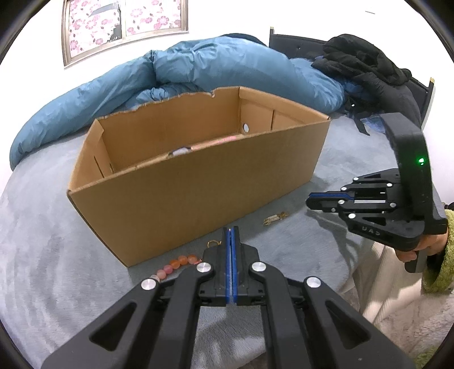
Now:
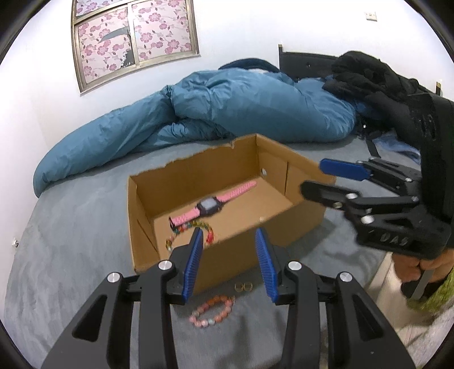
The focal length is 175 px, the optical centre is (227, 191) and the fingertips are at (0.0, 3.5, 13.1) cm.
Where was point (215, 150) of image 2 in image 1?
[193, 96]
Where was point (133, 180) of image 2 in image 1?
[100, 124]
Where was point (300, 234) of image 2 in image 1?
[287, 190]
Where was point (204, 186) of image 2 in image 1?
[178, 135]
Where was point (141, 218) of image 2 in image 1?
[101, 161]
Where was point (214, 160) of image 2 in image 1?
[192, 107]
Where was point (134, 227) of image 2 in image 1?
[86, 158]
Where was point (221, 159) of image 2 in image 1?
[199, 107]
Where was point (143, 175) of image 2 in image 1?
[111, 118]
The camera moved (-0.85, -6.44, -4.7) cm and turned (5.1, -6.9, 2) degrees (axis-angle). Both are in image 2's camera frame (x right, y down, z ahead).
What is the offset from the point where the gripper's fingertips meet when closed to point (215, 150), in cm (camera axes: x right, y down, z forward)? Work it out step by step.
Match in image 1: (193, 96)
Lens distortion: too large to triangulate
Estimated depth ≈ 35.9 cm
Right of the camera ≈ -2.5 cm
Down from the camera ≈ -8.6 cm
Offset = (right, down, depth) − fingertips = (-2.5, -8.6, 35.9) − (0.0, 3.5, 13.1) = (-2.5, -12.1, 22.8) cm
Between the fingers? no
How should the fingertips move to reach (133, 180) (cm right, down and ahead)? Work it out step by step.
Match in image 1: (100, 124)
Lens distortion: too large to triangulate
Estimated depth ≈ 30.3 cm
Right of the camera ≈ -18.1 cm
Down from the camera ≈ -2.1 cm
Offset = (right, down, depth) − fingertips = (-18.1, -2.1, 30.3) − (0.0, 3.5, 13.1) = (-18.1, -5.6, 17.2) cm
Between the fingers? no
